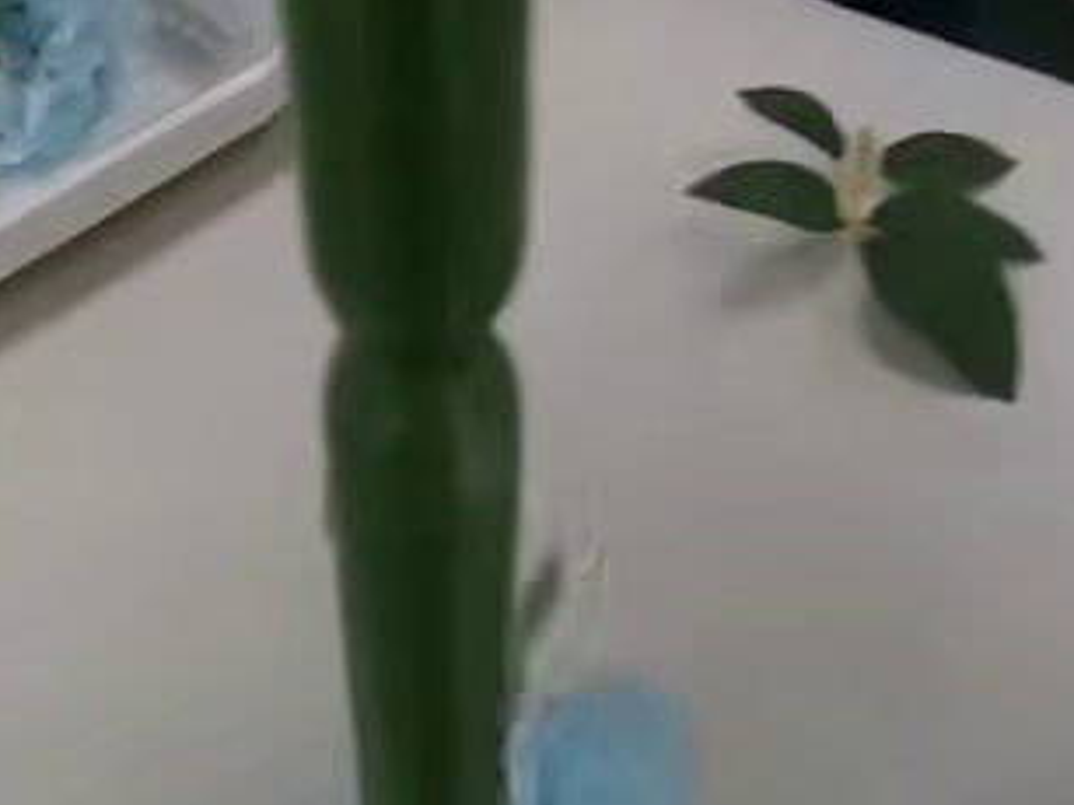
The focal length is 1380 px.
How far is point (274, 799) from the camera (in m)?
0.379
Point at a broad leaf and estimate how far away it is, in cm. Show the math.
Location: (788, 194)
Opposite edges: (718, 172), (835, 208)
Size in the image = √((835 - 718)² + (208 - 172)²) = 122 px
Real size ≈ 4.4 cm
Distance from the camera = focal length · real size / size in the image = 1380 · 4.4 / 122 = 49.8 cm
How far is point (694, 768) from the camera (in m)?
0.351
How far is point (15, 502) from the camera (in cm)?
49.7
